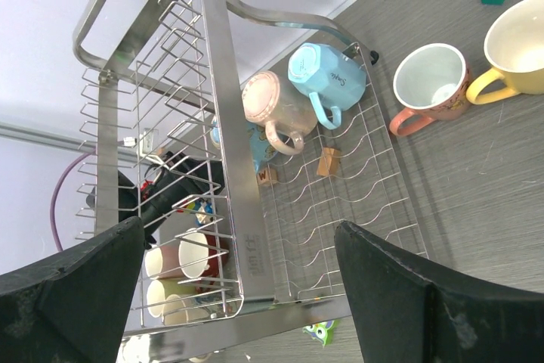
Quick one: is the cup at (432, 77) leftward of the tool tip? Write 1 for yes and 0 for no.
0

Tell me how far the end effector's fingertips are from the light blue mug at (326, 76). Use cm. Just the number.
37.7

With 22 centimetres more along my pointing direction, would I still be short of the cup at (432, 77)? Write 1 for yes and 0 for no.
1

